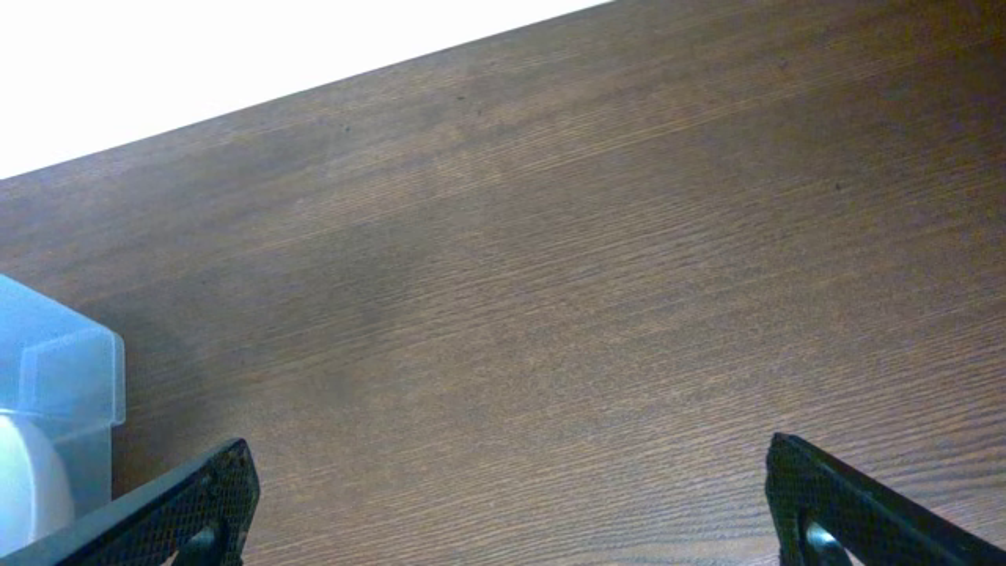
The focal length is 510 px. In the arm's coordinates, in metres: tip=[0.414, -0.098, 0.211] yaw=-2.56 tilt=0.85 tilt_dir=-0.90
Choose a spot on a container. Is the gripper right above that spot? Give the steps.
Container: pixel (63, 378)
Going straight down, the gripper lands at: (536, 493)
Offset right in the image ≈ -0.331 m
Offset up in the image ≈ 0.072 m
Image right, in the arm's axes = (cos(yaw), sin(yaw)) = (cos(-2.56), sin(-2.56)) = (-0.836, -0.549)
Image up, in the arm's axes = (-sin(yaw), cos(yaw)) = (0.549, -0.836)
Move = offset right × image right + offset up × image up = -0.331 × (-0.836, -0.549) + 0.072 × (0.549, -0.836) = (0.316, 0.122) m
Goal = tip + move = (0.414, -0.098) + (0.316, 0.122) = (0.730, 0.024) m
Distance to move = √(0.316² + 0.122²) = 0.339 m
Lined up (within 0.02 m)? 0.339 ≥ 0.02, so no
